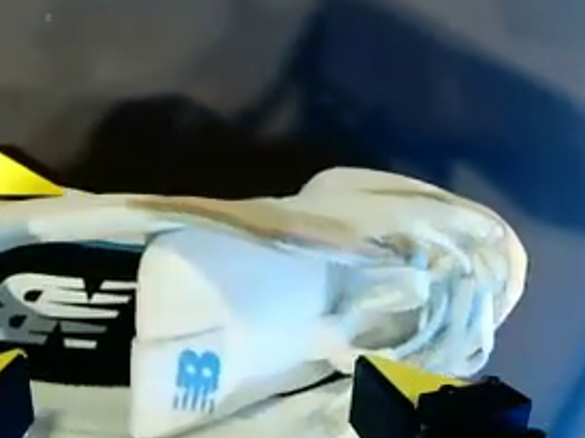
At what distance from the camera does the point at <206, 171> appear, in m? 0.21
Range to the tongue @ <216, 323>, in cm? 13
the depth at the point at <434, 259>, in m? 0.17
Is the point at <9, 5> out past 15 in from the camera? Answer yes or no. No
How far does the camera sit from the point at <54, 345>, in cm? 15
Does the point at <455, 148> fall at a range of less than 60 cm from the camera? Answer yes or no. Yes
